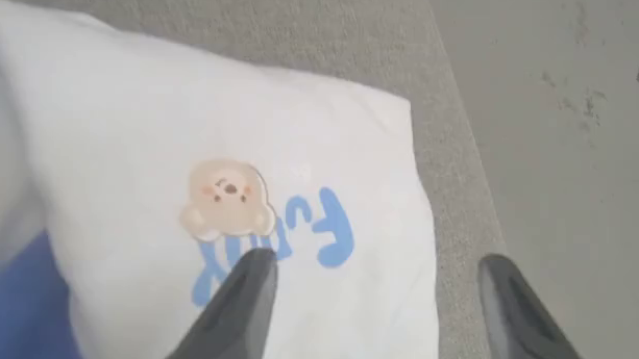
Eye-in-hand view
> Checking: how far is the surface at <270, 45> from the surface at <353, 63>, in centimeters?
4.5 centimeters
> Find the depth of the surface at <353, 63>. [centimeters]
25.0 centimeters
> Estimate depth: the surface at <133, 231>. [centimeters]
12.6 centimeters
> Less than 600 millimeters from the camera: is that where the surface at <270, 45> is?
yes
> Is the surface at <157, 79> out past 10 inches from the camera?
no
